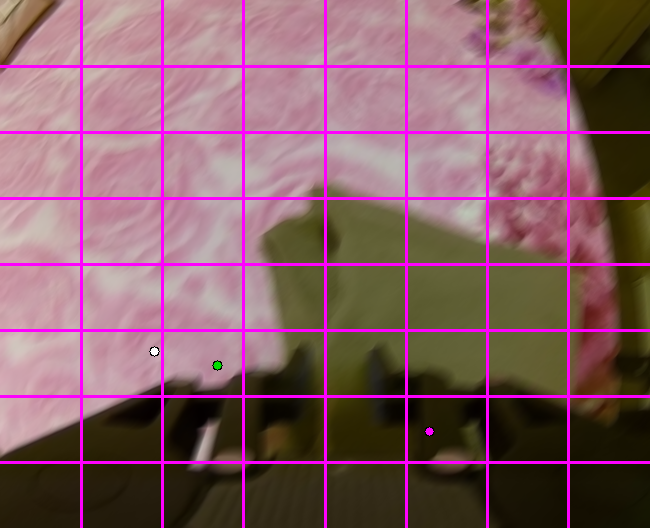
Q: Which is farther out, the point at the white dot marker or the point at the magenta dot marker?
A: point at the white dot marker
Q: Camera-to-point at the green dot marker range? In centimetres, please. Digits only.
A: 22.4
